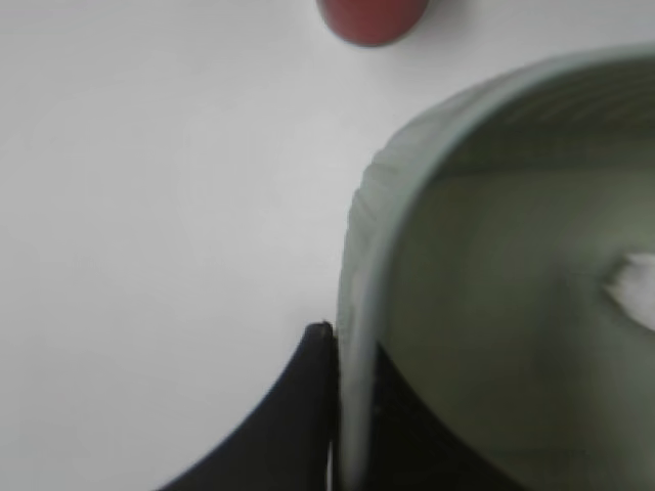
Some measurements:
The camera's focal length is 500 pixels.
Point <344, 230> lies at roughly 0.244 metres from the camera.
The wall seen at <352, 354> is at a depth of 0.100 metres.
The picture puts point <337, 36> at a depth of 0.248 metres.
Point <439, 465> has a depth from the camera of 0.066 metres.
